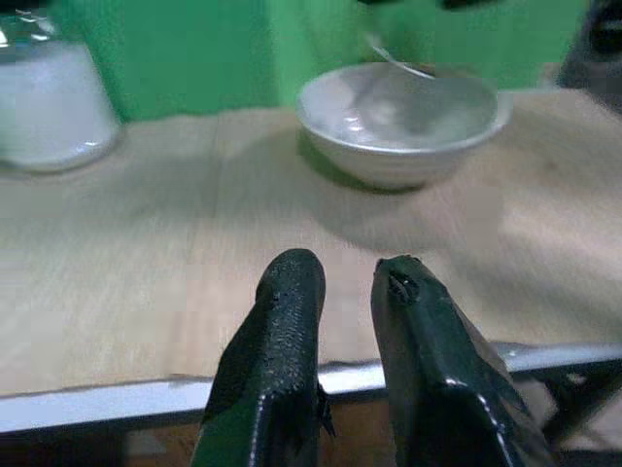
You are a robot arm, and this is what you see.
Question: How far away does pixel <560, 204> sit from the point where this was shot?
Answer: I'd say 301 millimeters.

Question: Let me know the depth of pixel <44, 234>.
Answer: It's 299 millimeters away.

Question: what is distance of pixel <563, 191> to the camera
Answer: Roughly 313 millimeters.

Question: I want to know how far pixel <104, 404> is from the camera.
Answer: That's 206 millimeters.

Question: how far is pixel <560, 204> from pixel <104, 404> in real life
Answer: That's roughly 333 millimeters.

